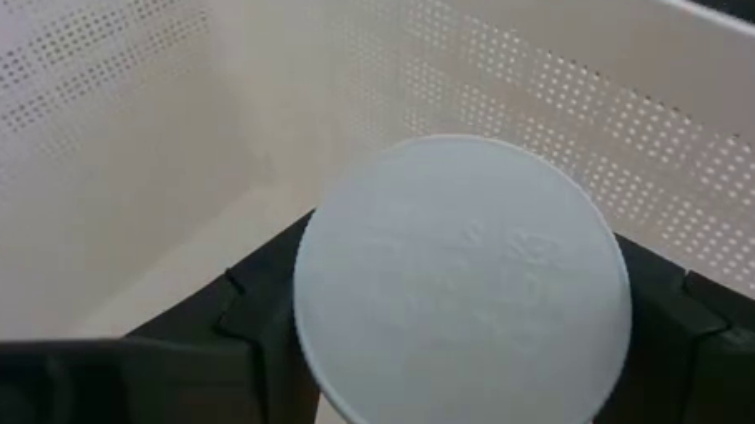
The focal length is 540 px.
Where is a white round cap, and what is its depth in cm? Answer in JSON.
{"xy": [463, 285], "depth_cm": 7.0}
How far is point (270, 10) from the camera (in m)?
0.250
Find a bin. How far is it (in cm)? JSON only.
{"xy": [173, 80], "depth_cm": 27.6}
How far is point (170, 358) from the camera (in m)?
0.040
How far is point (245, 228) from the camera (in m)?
0.341
